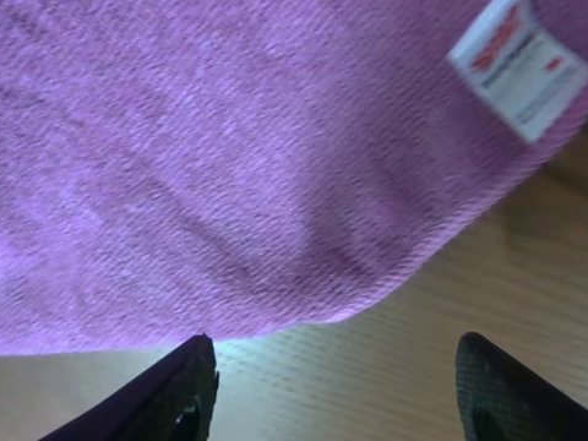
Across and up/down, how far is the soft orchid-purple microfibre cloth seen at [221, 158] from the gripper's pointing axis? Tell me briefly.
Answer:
Move the gripper 34 mm left and 37 mm up.
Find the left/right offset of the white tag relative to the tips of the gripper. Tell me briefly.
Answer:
Roughly 50 mm right for the white tag.
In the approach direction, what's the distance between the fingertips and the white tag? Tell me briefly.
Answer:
Roughly 37 mm.
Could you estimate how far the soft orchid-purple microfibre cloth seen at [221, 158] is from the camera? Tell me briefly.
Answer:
Roughly 123 mm.
